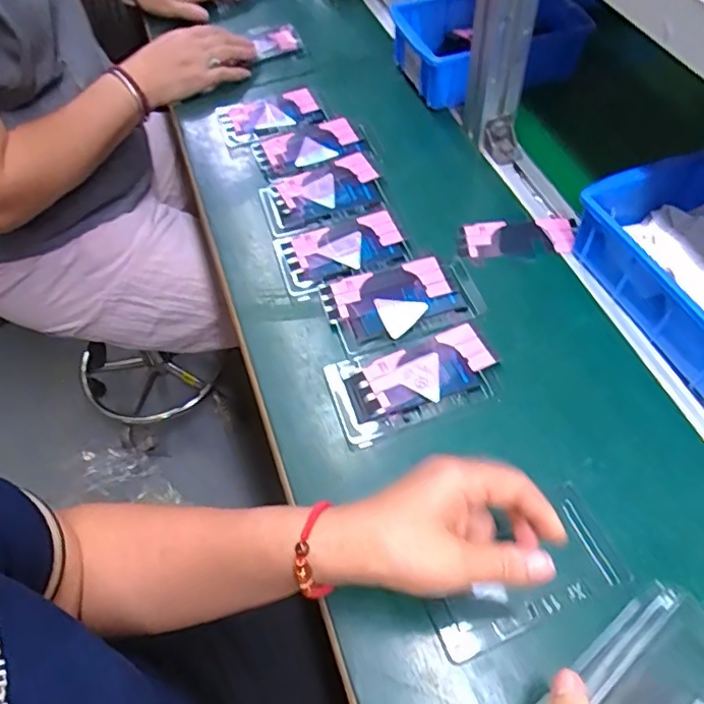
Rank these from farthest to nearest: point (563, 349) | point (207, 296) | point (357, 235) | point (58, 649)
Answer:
point (207, 296) > point (357, 235) > point (563, 349) > point (58, 649)

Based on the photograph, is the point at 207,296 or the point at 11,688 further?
the point at 207,296

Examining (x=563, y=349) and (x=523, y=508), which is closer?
(x=523, y=508)

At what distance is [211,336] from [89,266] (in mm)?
188

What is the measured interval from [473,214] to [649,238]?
157mm

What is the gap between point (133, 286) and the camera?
2.561ft

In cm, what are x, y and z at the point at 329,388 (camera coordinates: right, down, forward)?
(-1.8, 2.9, 46.5)

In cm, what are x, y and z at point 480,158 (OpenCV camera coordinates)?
(13.7, -20.7, 61.5)

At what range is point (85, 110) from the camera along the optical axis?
654 millimetres

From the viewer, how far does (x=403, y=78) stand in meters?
0.687

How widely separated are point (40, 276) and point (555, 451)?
2.204 ft

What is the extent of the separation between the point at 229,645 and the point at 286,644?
0.152 ft

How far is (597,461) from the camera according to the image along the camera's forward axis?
0.422 metres

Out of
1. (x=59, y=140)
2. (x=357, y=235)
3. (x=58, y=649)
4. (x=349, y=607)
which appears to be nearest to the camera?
(x=58, y=649)

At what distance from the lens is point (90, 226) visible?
758 millimetres

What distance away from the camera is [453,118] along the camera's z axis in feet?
2.186

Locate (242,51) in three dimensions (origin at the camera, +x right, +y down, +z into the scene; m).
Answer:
(-0.132, -0.364, 0.698)

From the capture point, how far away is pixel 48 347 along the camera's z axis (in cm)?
141.5

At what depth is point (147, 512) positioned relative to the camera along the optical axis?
1.231 feet

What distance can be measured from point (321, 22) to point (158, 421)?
0.798 m

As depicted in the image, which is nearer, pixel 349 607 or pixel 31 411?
pixel 349 607

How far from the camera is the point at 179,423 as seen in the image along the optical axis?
1207mm

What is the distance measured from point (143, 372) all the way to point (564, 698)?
3.729 feet
